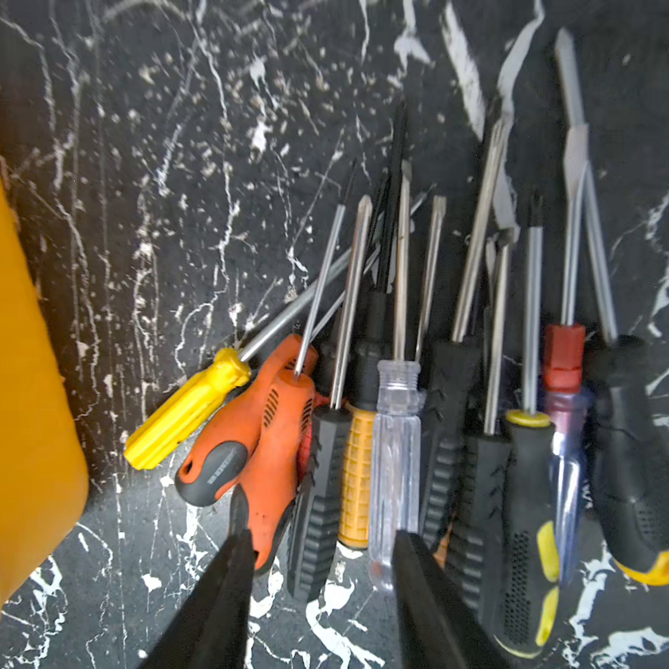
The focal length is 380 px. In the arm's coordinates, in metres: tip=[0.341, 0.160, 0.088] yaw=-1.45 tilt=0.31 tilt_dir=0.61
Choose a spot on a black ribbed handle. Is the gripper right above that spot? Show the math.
Black ribbed handle: pixel (318, 491)
Spot straight below the gripper: (346, 459)
Gap right in the image: about -0.010 m
Gap up in the image: about -0.011 m
Image right, in the arm's axes = (cos(yaw), sin(yaw)) = (cos(-1.45), sin(-1.45)) = (0.121, -0.993)
Image up, in the arm's axes = (-sin(yaw), cos(yaw)) = (0.993, 0.121)
Move = gap right * image right + gap up * image up = -0.010 * (0.121, -0.993) + (-0.011) * (0.993, 0.121) = (-0.012, 0.009) m
New position = tip + move = (0.341, 0.160) + (-0.012, 0.009) = (0.329, 0.169) m
Distance to move = sqrt((-0.012)^2 + 0.009^2) = 0.015 m
Lined up (within 0.02 m)? 0.015 < 0.02, so yes
